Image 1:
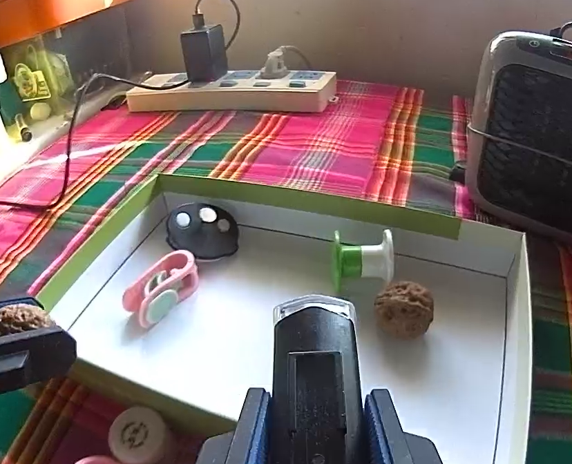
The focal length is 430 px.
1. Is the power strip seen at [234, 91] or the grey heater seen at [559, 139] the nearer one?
The grey heater.
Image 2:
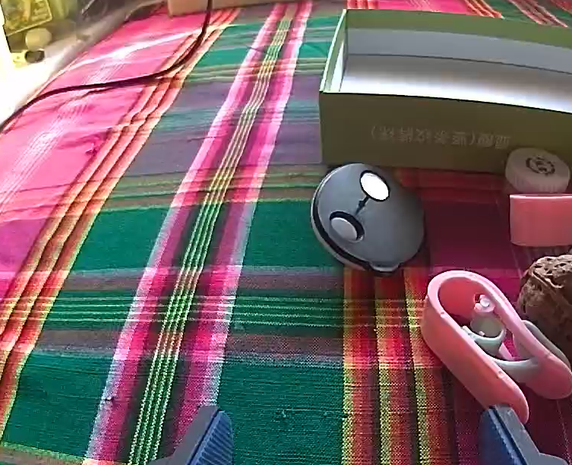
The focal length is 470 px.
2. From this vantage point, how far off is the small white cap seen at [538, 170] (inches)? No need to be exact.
6 inches.
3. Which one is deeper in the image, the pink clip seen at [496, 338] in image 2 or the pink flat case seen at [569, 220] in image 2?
The pink flat case.
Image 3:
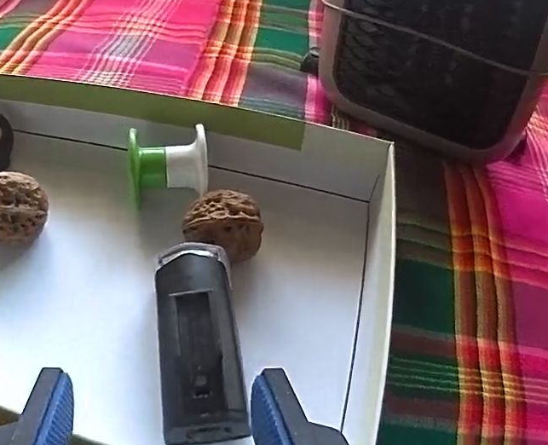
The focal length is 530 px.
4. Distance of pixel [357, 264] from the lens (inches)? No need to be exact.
8 inches.
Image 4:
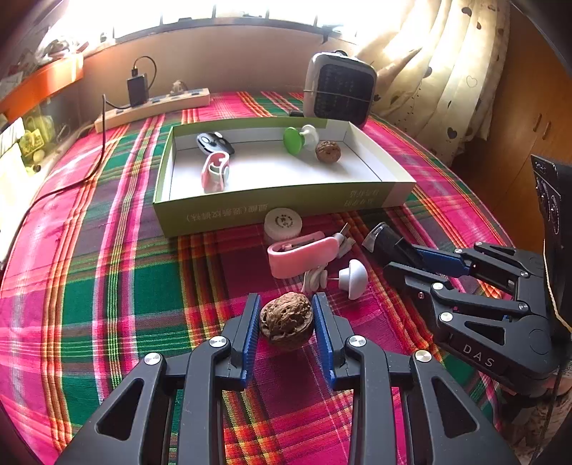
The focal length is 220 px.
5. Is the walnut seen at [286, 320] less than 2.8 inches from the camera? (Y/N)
N.
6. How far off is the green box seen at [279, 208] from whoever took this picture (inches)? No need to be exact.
6 inches.
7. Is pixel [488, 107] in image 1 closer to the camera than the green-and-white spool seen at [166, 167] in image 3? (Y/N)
N.
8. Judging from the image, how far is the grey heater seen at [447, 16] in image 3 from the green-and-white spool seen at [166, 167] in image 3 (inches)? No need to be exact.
6 inches.
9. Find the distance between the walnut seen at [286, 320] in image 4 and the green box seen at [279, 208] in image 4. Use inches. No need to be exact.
4 inches.
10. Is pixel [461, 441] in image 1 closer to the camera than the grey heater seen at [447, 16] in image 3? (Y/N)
Y.
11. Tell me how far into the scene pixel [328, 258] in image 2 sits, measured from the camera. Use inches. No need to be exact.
7 inches.
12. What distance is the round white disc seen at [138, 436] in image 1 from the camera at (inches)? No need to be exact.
6 inches.
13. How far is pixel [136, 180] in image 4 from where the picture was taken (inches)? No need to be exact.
8 inches.
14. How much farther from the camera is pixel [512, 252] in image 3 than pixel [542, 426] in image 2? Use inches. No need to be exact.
5 inches.
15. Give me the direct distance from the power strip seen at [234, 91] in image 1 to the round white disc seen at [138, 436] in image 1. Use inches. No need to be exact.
15 inches.
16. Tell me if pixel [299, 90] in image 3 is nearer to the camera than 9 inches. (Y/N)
N.
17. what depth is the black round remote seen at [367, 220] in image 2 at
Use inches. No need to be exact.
6 inches.
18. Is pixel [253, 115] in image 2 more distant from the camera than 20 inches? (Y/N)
N.
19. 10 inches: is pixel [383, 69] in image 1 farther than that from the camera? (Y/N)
Y.
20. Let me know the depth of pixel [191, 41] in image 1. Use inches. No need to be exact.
18 inches.
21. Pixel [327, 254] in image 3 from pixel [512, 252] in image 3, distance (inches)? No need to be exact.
4 inches.
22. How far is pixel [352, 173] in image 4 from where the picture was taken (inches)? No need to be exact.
10 inches.
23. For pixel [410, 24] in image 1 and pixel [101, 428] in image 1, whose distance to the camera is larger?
Pixel [410, 24] in image 1.
